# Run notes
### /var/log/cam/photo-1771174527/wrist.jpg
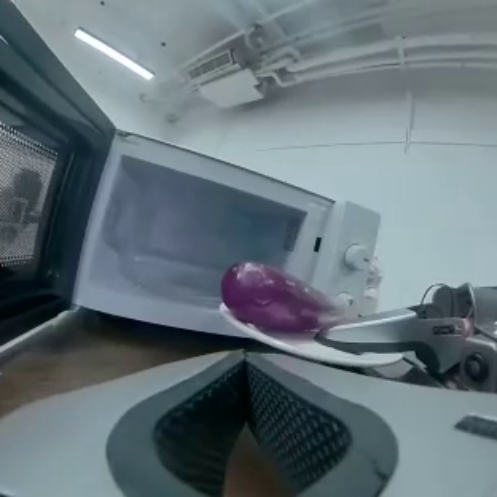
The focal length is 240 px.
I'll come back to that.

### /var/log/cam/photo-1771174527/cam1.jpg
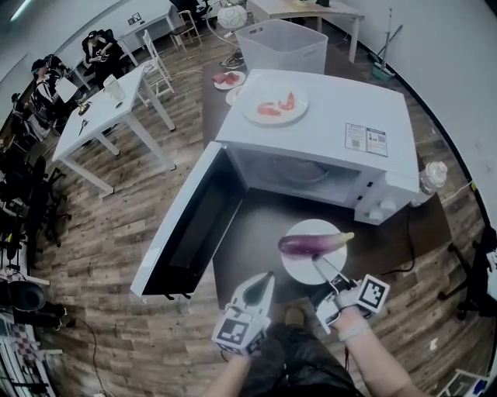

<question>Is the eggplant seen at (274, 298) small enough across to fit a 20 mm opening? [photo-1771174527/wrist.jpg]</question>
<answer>no</answer>
